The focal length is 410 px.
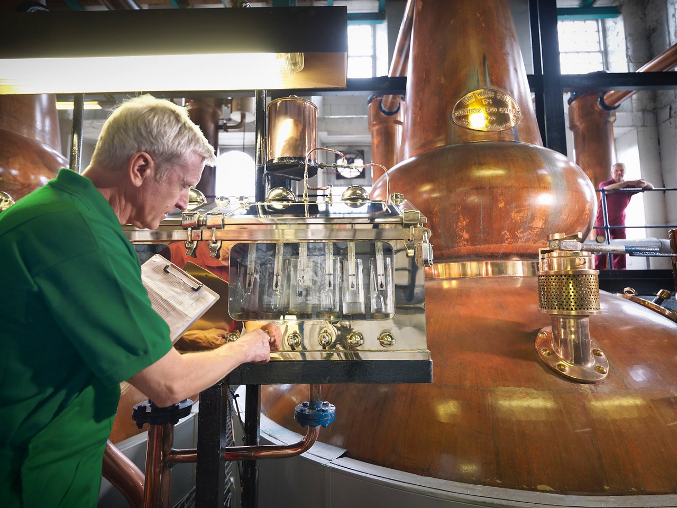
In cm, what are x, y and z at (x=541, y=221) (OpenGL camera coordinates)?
(92, 15, -187)

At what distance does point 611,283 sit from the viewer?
3721mm

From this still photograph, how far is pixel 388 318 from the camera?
0.98m

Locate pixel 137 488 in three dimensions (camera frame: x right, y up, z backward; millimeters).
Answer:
(-608, -709, -1251)

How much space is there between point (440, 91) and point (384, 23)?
26.6 ft

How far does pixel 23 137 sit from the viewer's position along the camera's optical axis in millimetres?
2537

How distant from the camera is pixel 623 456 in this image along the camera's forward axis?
3.90ft

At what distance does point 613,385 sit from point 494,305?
0.48m

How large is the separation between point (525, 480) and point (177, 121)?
129cm

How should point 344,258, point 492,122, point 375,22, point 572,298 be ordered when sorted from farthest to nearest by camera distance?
1. point 375,22
2. point 492,122
3. point 572,298
4. point 344,258

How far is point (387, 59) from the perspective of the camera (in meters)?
9.04

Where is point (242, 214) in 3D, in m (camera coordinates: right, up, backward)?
(-0.26, 0.11, -1.12)

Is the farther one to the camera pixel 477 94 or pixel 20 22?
pixel 477 94

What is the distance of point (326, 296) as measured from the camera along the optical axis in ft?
3.43

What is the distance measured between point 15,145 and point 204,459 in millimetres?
2497

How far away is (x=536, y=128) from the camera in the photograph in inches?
86.6

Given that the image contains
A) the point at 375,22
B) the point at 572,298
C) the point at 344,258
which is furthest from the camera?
the point at 375,22

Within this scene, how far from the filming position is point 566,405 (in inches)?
51.0

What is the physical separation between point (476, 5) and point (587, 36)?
911 cm

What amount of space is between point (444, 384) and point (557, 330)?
420mm

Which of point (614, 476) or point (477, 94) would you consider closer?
point (614, 476)

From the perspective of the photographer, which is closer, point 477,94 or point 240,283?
point 240,283

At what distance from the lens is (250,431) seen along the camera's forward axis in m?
1.28
